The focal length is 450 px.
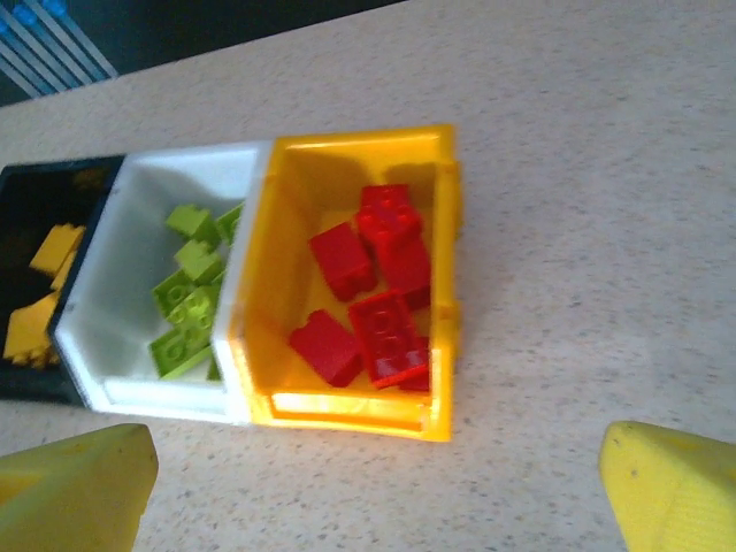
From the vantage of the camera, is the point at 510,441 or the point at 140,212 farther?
the point at 140,212

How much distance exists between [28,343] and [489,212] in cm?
35.9

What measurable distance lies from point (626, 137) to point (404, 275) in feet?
0.658

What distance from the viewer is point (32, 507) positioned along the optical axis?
0.204 ft

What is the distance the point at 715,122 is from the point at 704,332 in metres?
0.161

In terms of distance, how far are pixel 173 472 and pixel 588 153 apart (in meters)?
0.372

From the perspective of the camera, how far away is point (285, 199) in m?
0.292

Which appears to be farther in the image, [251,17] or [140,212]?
[251,17]

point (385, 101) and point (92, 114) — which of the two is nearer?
point (385, 101)

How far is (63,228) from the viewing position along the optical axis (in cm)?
38.2

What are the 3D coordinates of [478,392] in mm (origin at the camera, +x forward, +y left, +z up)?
(278, -68, -69)

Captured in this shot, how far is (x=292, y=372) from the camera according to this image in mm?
288

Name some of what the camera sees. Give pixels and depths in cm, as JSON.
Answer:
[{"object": "black bin", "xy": [58, 171], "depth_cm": 34.5}, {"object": "red bricks", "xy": [380, 299], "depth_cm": 26.3}, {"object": "yellow bin", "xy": [345, 412], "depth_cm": 25.5}, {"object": "white bin", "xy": [190, 161], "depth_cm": 31.6}]

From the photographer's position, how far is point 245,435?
303mm

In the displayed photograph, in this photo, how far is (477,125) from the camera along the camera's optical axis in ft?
1.199

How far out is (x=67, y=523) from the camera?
6.9cm

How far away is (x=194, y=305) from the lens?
11.99 inches

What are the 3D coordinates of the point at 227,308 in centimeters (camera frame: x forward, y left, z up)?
(25.4, 8.0, -1.6)
